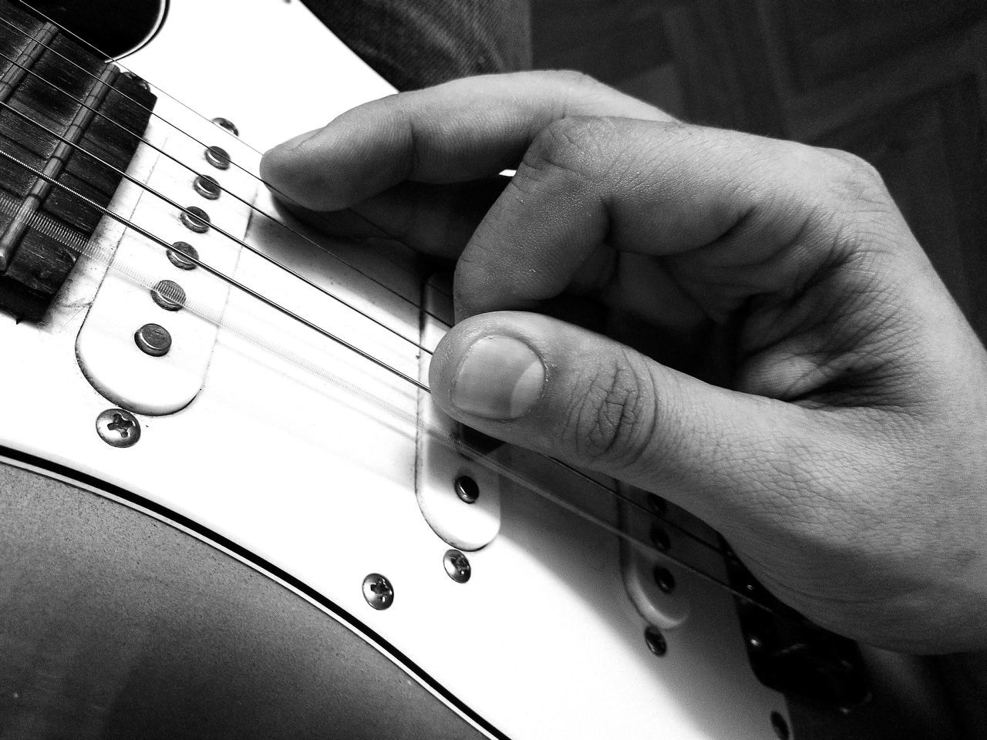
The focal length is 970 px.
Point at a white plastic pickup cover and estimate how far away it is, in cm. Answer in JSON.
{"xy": [155, 265], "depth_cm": 22.9}
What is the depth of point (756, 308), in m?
0.288
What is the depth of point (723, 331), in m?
0.307
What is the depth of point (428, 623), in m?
0.228
